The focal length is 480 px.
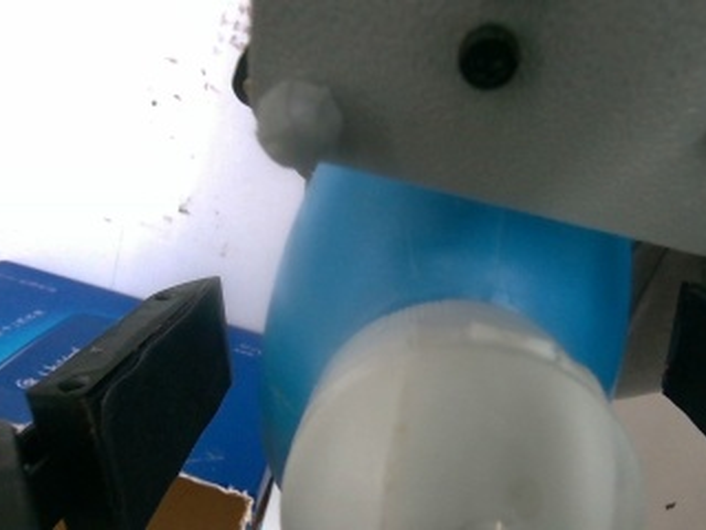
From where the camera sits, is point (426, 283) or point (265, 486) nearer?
point (426, 283)

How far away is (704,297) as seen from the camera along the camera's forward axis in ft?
0.277

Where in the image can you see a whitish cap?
(460,431)

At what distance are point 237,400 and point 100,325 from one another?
0.373 feet

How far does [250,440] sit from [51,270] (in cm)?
23.0

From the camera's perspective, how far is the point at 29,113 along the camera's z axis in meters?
0.359

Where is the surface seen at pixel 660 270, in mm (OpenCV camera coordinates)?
(279, 5, 409)

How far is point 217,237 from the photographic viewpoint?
1.222ft

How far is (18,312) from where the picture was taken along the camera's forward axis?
32.5 centimetres

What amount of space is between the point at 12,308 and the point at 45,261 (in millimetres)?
68

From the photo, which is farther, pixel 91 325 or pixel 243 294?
pixel 243 294

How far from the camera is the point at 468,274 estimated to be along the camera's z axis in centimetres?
7.4

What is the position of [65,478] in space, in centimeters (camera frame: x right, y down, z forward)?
(-3.9, 2.9, 6.8)

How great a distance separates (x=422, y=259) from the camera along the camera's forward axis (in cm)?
7.7

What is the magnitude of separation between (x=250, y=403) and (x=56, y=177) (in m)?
0.224

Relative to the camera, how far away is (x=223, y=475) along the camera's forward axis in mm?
241

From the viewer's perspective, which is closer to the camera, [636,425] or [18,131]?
[18,131]

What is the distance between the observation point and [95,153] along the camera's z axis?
0.362 meters
